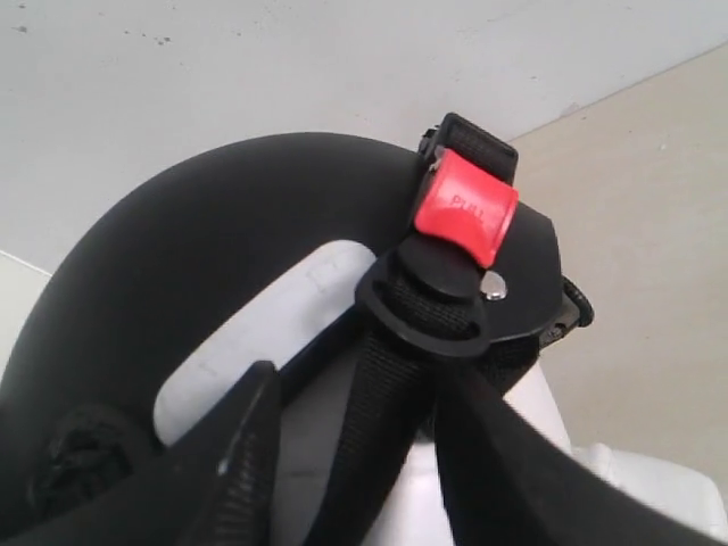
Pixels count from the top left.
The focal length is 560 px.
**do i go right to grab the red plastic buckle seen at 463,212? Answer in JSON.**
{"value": true}

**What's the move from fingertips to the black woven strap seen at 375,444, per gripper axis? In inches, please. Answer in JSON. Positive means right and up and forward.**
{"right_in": 0.1, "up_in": -0.1, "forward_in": -0.4}

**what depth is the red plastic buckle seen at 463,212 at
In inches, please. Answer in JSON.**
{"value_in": 5.5}

